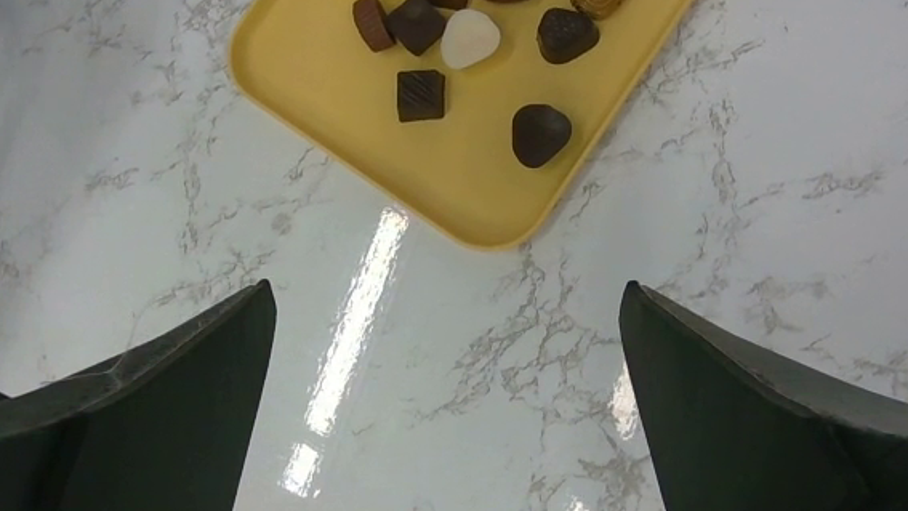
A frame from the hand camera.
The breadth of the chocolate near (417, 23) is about 0.028 meters.
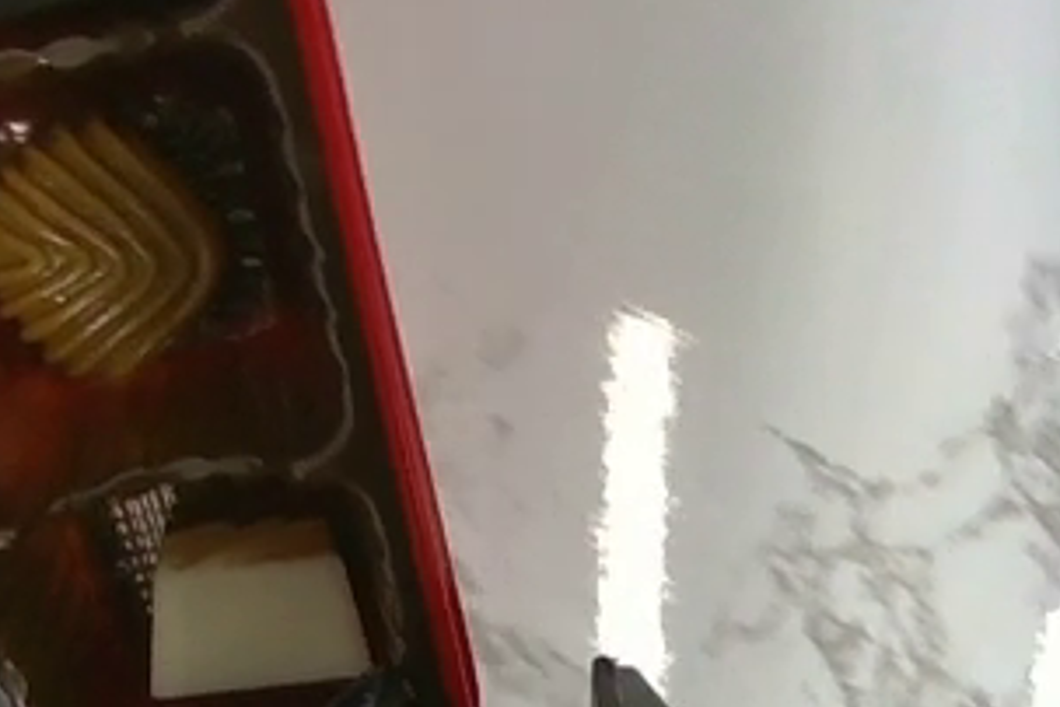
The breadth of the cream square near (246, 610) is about 0.020 meters.
